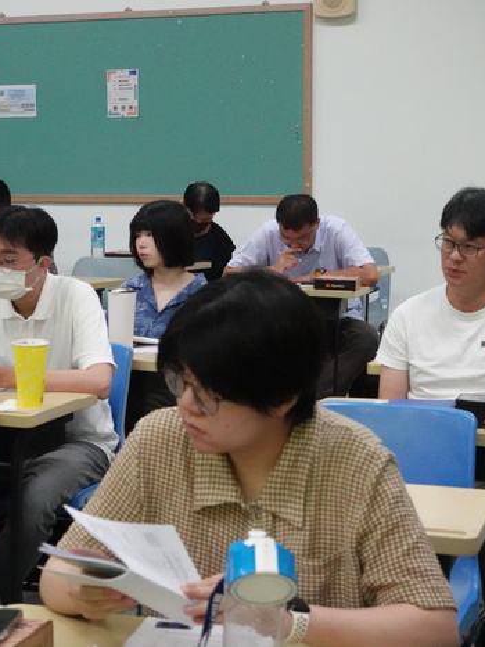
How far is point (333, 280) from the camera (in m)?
6.000
